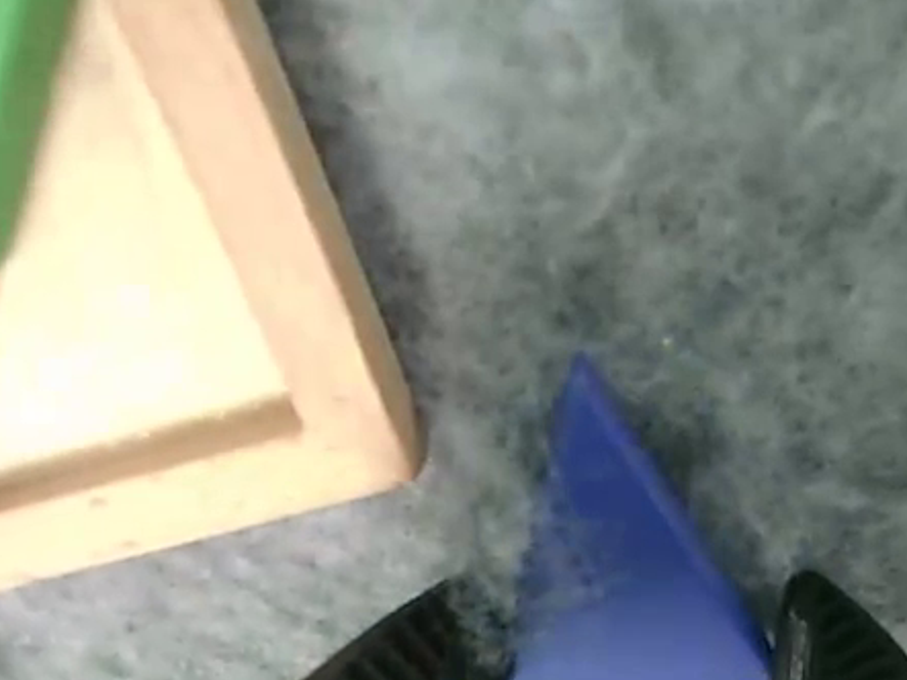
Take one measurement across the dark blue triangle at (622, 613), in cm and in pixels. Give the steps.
Physical size: about 3.1 cm
Endpoints: (526, 590), (769, 649)
Size in the image = sqrt((769 - 526)^2 + (649 - 590)^2) = 250 px
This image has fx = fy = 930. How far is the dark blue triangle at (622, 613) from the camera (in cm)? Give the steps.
Distance = focal length * physical size / size in the image = 930 * 3.1 / 250 = 11.5 cm
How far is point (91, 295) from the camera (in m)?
0.103
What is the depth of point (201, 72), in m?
0.085
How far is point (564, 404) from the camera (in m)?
0.106
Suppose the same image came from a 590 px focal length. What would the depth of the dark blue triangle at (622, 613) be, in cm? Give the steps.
Distance = focal length * physical size / size in the image = 590 * 3.1 / 250 = 7.3 cm
